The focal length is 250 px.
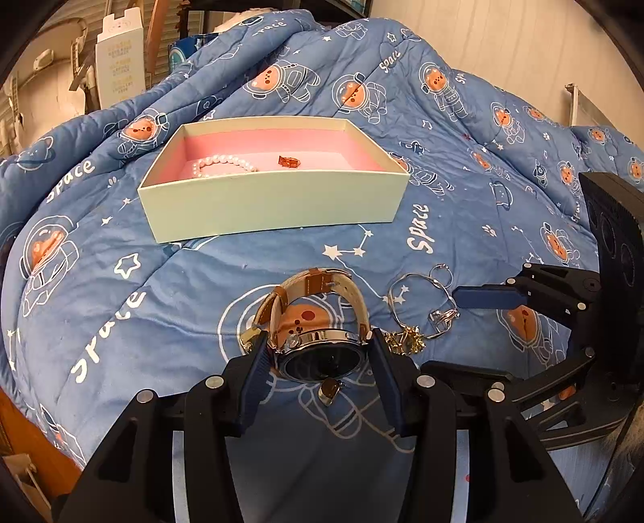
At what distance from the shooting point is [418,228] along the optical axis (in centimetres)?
20.9

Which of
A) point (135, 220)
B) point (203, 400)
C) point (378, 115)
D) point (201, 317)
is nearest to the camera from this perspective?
point (203, 400)

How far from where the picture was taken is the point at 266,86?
28.3cm

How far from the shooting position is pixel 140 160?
0.228 meters

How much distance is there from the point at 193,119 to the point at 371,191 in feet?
0.964

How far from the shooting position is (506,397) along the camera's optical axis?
59 mm

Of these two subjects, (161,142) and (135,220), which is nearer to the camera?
(135,220)

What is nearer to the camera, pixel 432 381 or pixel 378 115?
pixel 432 381

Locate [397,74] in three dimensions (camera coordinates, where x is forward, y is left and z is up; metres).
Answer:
(0.335, -0.141, 0.366)

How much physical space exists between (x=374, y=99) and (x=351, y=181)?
0.298m

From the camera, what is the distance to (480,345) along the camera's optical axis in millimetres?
137

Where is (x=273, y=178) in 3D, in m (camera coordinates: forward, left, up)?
(0.147, 0.031, 0.059)

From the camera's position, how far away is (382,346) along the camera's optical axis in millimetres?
101

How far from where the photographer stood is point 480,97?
361mm

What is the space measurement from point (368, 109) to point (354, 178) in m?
0.283

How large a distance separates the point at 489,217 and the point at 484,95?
0.385 m

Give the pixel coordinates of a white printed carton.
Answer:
(119, 66)

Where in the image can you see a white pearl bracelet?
(226, 165)

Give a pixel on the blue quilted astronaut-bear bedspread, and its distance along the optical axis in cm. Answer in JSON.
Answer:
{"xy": [121, 302], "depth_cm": 11.7}

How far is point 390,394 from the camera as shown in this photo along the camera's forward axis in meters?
0.078
